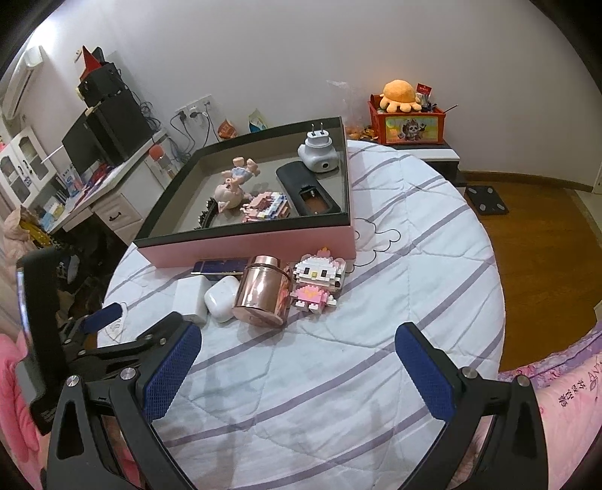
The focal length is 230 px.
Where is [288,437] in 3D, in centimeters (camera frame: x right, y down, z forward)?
(-0.6, 13.7, 14.0)

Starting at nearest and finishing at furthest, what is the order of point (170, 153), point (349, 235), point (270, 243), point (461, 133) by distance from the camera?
point (349, 235)
point (270, 243)
point (461, 133)
point (170, 153)

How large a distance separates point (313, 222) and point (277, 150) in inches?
9.59

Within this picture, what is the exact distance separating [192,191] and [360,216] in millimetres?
304

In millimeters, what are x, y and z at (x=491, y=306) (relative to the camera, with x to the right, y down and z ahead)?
(177, 43, 152)

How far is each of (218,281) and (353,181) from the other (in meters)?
0.215

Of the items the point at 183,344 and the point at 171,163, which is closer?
the point at 183,344

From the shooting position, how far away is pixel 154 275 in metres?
0.291

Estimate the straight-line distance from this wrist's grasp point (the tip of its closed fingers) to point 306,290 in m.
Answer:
0.070

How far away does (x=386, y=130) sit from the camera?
841mm

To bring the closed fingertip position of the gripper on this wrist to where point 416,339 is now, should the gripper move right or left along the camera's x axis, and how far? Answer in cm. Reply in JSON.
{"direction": "right", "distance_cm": 5.1}

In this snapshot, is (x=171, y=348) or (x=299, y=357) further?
(x=299, y=357)

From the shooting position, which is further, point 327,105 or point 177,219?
point 327,105

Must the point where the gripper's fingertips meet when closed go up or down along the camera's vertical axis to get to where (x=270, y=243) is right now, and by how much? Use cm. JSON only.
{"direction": "up", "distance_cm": 5.1}

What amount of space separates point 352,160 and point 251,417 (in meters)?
0.351

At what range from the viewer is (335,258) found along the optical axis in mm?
228

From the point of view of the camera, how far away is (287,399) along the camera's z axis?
160 mm

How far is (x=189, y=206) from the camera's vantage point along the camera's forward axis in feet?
1.208

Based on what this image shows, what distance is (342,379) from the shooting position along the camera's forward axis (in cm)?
16.0

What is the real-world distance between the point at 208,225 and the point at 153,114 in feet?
4.226

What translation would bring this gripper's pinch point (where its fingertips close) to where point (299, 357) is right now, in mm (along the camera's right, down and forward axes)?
(1, 45, 52)

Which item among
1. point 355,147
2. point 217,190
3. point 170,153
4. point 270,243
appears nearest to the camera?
point 270,243

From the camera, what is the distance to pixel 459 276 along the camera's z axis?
0.587 ft

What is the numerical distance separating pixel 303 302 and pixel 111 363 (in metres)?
0.159

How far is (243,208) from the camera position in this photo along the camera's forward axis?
0.293 meters

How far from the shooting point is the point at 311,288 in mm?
199

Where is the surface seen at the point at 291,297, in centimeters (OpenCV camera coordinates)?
(-0.5, 3.5, 20.7)
